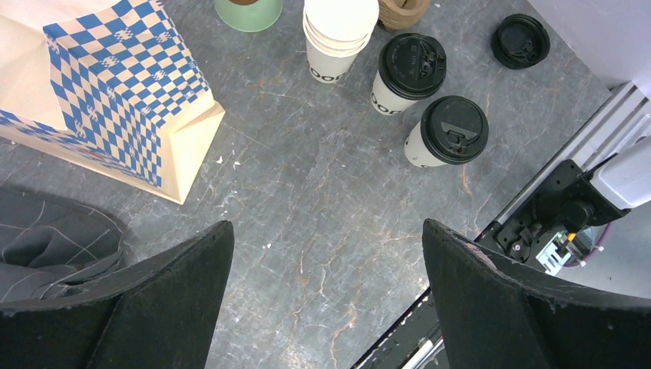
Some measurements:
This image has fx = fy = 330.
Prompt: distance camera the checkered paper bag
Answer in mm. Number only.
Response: 278

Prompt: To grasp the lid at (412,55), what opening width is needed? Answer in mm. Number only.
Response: 84

